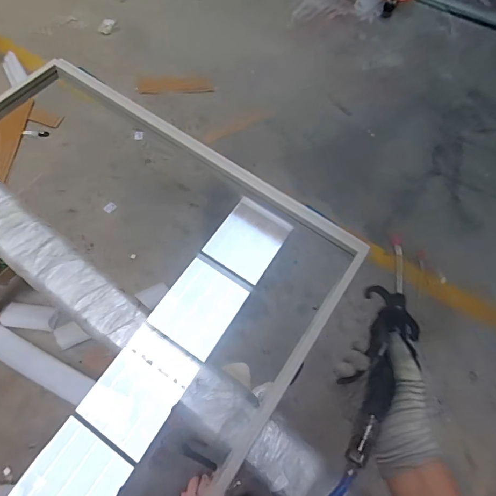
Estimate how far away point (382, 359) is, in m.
0.438
